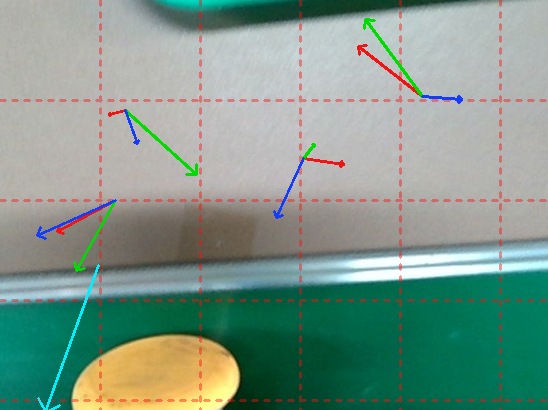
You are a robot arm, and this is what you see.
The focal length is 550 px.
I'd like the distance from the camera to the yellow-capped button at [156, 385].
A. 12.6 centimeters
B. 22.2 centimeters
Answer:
A
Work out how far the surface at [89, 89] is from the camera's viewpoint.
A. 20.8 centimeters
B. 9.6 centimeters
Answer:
A
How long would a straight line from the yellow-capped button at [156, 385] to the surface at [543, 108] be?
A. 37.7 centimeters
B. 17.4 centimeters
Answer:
B
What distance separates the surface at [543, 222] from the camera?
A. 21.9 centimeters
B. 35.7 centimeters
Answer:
A
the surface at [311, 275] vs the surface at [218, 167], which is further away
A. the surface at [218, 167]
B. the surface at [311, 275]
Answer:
A
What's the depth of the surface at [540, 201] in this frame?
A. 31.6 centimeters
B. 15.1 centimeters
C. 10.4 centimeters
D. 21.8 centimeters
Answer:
D
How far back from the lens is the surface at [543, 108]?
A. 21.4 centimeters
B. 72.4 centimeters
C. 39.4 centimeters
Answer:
A
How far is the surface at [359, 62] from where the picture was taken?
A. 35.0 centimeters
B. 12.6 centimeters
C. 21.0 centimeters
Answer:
C
